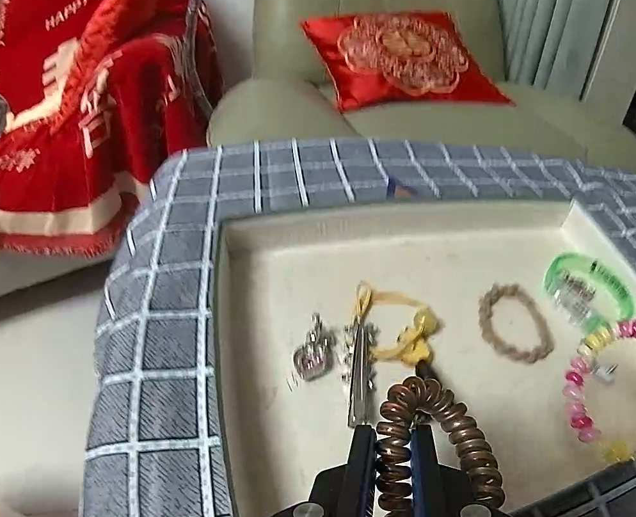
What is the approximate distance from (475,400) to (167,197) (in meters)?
0.294

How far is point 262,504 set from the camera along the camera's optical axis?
151 mm

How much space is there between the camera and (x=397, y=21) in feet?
2.857

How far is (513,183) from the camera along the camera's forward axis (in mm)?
369

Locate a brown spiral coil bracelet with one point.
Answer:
(455, 430)

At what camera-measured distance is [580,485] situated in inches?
5.69

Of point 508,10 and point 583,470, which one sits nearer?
point 583,470

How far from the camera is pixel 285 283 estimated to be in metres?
0.255

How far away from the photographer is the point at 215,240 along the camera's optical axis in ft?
0.782

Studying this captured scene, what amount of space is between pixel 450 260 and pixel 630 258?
0.636 ft

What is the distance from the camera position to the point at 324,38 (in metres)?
0.882

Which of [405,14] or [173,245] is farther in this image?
[405,14]

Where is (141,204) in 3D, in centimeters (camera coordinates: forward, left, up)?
(37.2, 18.0, 6.1)

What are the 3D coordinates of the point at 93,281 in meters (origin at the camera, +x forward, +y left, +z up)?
(1.042, 0.671, -0.035)

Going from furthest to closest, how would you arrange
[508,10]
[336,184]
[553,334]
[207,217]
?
1. [508,10]
2. [336,184]
3. [207,217]
4. [553,334]

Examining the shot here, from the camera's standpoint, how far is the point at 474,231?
0.294 meters

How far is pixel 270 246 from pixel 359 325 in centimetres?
9.3

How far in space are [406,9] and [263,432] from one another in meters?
1.180

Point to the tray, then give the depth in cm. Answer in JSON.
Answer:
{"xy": [237, 308], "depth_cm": 23.7}
